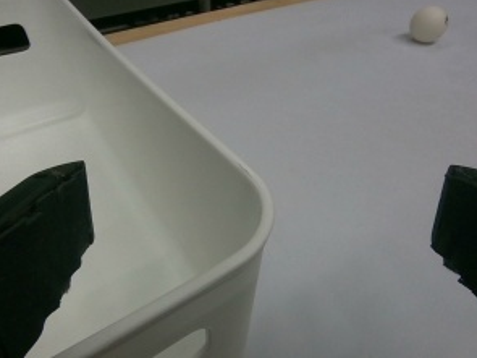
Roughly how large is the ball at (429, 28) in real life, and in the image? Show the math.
Physical size ≈ 4.3 cm
Opposite edges: (429, 5), (429, 44)
Apparent size = 44 − 5 = 39 px
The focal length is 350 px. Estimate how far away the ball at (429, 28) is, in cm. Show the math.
Distance from the camera = focal length × physical size ÷ apparent size = 350 × 4.3 ÷ 39 = 38.6 cm
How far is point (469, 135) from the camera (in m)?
0.279
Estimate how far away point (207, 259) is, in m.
0.159
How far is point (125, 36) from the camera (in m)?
0.447
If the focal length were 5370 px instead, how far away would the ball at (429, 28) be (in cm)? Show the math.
Distance from the camera = focal length × physical size ÷ apparent size = 5370 × 4.3 ÷ 39 = 592.1 cm
